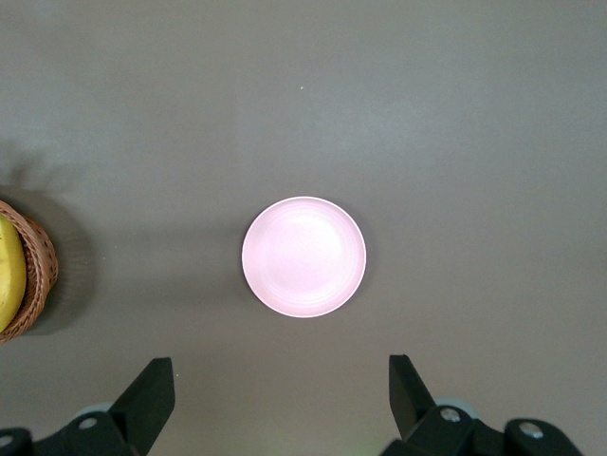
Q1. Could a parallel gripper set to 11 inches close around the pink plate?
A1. yes

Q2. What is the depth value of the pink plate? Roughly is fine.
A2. 24 inches

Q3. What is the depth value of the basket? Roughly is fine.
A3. 21 inches

